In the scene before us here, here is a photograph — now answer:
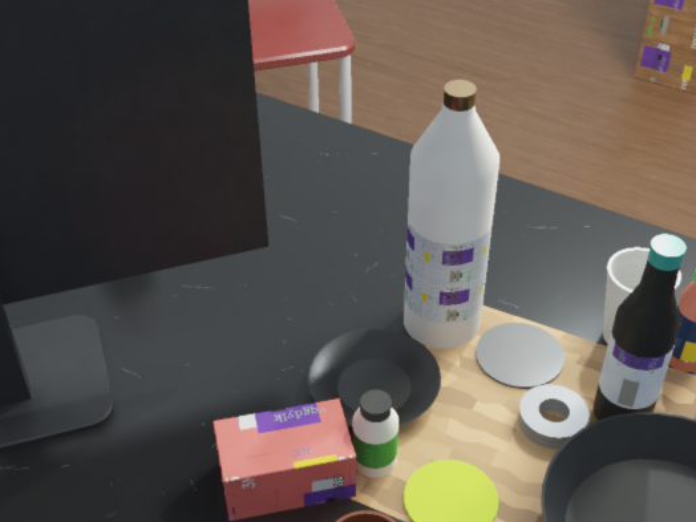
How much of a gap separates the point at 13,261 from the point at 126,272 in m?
0.11

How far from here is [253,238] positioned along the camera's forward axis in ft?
3.45

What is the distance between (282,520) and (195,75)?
0.43 meters

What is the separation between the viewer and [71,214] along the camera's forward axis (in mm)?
960

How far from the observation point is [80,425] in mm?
1035

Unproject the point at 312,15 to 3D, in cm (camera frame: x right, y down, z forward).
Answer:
(-8.7, -60.3, 247.7)

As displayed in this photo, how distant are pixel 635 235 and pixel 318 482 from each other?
558mm

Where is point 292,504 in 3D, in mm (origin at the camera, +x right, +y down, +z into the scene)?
(-53, 235, 962)

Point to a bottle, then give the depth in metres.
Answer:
[375, 435], 0.952 metres

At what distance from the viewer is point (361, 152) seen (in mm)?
1406

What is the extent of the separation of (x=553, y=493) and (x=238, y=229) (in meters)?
0.41

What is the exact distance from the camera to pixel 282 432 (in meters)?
0.96

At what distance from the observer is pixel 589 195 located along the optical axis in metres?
2.68

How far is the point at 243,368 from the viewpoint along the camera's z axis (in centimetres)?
110.6

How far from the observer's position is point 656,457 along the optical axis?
1.00 meters
